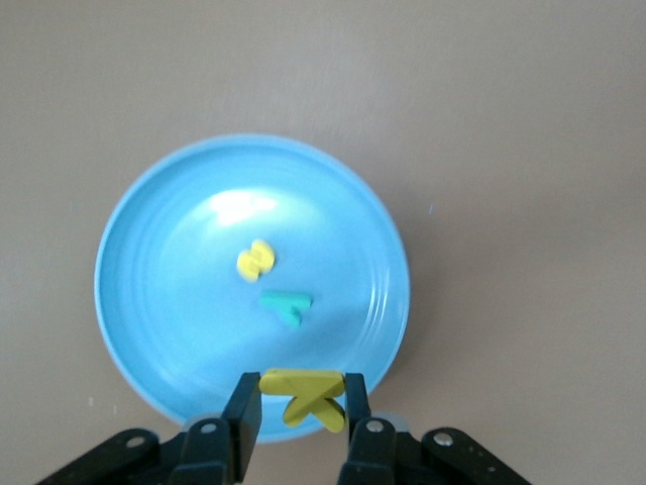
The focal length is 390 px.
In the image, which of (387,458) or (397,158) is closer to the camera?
(387,458)

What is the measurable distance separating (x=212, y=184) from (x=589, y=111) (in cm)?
25.2

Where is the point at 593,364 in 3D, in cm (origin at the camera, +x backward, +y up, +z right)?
(-28.1, -8.5, 19.4)

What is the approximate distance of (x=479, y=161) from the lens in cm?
25.9

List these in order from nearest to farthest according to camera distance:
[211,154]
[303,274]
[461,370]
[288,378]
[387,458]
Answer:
1. [387,458]
2. [288,378]
3. [211,154]
4. [303,274]
5. [461,370]

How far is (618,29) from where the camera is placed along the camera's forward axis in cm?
24.9

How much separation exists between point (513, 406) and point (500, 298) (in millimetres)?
83

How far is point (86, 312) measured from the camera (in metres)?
0.270

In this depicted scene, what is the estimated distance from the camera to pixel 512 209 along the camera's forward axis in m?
0.265

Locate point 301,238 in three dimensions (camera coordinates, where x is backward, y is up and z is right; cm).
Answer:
(-25.7, 0.5, -1.6)

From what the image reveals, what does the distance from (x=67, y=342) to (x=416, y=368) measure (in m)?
0.248

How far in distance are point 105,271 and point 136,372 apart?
6.9 centimetres

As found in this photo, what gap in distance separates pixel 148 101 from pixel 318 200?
0.415ft

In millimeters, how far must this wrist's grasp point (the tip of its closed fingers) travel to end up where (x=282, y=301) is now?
101

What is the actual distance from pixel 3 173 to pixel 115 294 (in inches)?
4.32

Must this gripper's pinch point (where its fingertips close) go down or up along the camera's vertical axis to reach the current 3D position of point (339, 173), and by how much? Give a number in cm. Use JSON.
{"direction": "up", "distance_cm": 10.7}

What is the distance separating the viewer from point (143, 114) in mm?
251

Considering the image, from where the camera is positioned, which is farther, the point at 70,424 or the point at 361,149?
the point at 70,424

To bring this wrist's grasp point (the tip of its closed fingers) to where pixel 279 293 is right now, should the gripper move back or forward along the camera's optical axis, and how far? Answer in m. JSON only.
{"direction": "forward", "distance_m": 0.097}

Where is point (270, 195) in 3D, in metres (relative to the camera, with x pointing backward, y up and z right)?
(-0.253, 0.033, -0.036)

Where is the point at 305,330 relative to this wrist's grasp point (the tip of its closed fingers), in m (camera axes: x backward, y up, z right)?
(-0.100, 0.006, -0.004)

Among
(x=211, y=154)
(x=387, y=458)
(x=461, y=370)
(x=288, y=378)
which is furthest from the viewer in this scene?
(x=461, y=370)

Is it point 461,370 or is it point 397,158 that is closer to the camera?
point 397,158

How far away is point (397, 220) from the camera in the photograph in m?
0.264

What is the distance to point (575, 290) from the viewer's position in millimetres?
273

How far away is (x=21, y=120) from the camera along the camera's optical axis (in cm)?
25.0

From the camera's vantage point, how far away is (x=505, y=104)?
0.254 m
